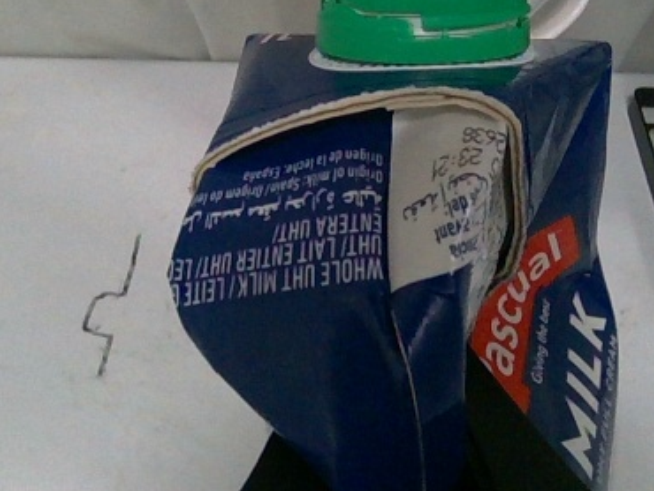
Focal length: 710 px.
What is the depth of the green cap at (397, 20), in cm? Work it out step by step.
Real size ≈ 2.7 cm
Edge pixels: (319, 22), (529, 18)
Size in the image = √((529 − 319)² + (22 − 18)²) = 210 px
Depth = focal length × real size / size in the image = 710 × 2.7 / 210 = 9.1 cm
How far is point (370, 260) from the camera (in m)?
0.07
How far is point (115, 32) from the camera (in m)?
0.41
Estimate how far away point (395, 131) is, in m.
0.07
